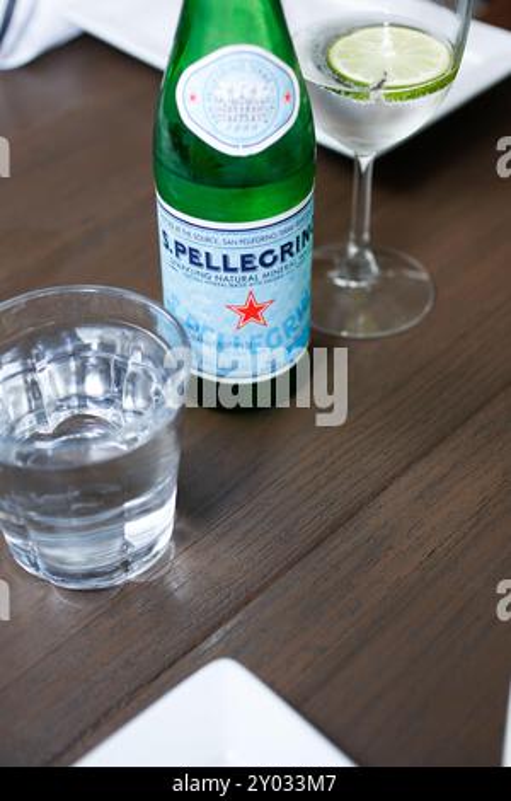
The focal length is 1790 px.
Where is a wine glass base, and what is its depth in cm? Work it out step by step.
Position in the image: (370, 295)
Opposite edges: (312, 295), (433, 295)
Apparent span = 433 - 312 = 121 px
Physical span ≈ 6.1 cm
Distance = focal length * physical span / apparent span = 1790 * 6.1 / 121 = 90.2 cm
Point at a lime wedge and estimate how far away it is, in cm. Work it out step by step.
Position in the image: (389, 58)
Opposite edges: (327, 57), (452, 60)
Apparent span = sqrt((452 - 327)^2 + (60 - 57)^2) = 125 px
Physical span ≈ 5.8 cm
Distance = focal length * physical span / apparent span = 1790 * 5.8 / 125 = 83.1 cm
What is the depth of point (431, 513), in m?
0.781
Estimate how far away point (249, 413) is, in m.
0.832
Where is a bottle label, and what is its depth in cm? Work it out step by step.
Position in the image: (241, 290)
Opposite edges: (218, 224), (266, 379)
Apparent span = sqrt((266 - 218)^2 + (379 - 224)^2) = 162 px
Physical span ≈ 7.1 cm
Distance = focal length * physical span / apparent span = 1790 * 7.1 / 162 = 78.5 cm
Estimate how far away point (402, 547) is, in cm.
76.9
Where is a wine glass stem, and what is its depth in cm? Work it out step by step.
Position in the image: (360, 229)
Opposite edges: (355, 287), (367, 155)
Apparent span = sqrt((367 - 355)^2 + (287 - 155)^2) = 133 px
Physical span ≈ 6.7 cm
Distance = focal length * physical span / apparent span = 1790 * 6.7 / 133 = 90.2 cm
